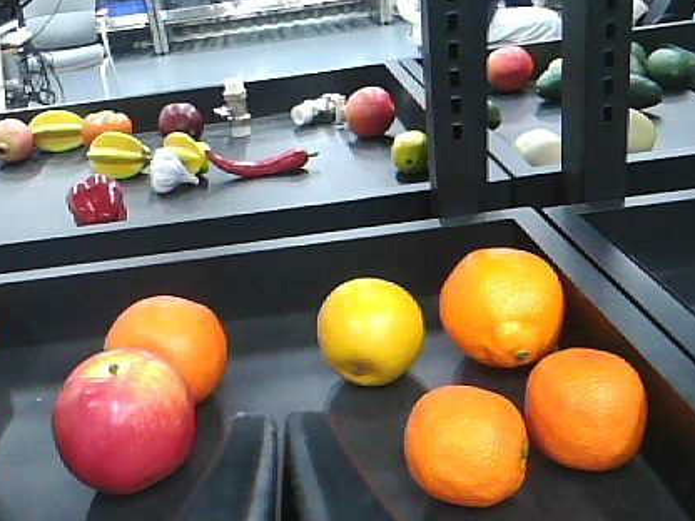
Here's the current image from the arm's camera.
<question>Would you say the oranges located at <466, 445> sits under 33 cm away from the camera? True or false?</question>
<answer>false</answer>
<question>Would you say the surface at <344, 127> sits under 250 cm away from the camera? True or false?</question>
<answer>true</answer>
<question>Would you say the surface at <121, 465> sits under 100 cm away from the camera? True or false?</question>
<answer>true</answer>
